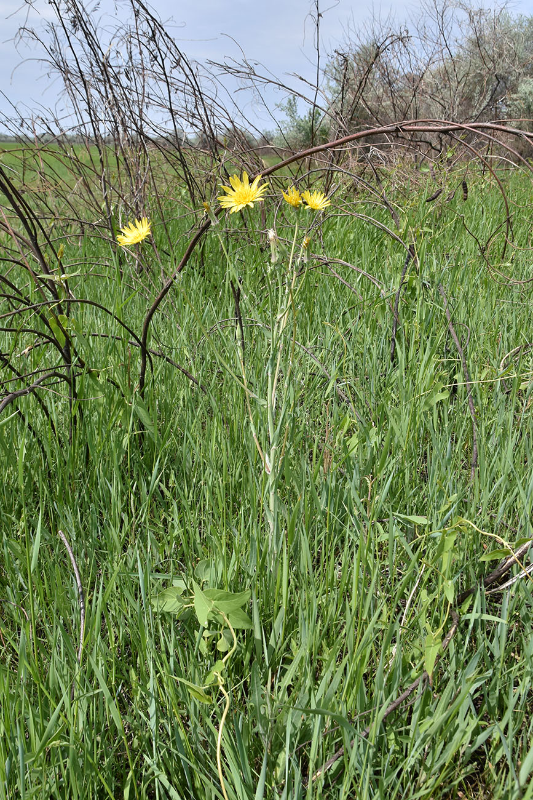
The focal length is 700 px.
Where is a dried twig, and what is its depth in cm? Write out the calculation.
Location: (466, 383)
Edge pixels: (440, 284), (472, 479)
Span in pixels = sqrt((472 - 440)^2 + (479 - 284)^2) = 198 px
True span ≈ 25.0 cm
Depth = focal length * true span / span in pixels = 700 * 25.0 / 198 = 88.4 cm
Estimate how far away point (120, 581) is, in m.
0.66
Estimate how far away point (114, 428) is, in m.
0.87
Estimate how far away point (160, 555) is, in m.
0.72
